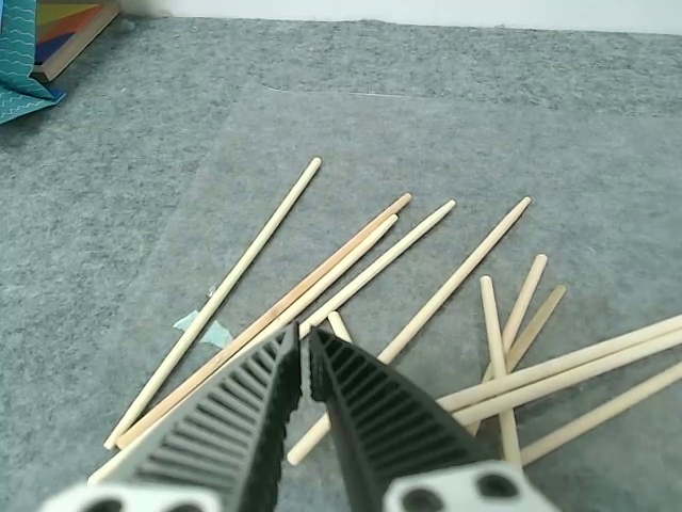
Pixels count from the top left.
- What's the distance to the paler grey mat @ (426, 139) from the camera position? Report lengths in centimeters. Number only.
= 30.9
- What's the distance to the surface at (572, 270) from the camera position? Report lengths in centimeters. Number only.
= 24.2
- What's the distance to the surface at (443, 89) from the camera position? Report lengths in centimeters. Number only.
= 34.0
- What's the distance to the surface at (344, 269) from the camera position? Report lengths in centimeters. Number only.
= 24.7
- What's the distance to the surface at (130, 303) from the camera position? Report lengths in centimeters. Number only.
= 24.6
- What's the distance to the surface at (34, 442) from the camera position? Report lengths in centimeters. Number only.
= 20.6
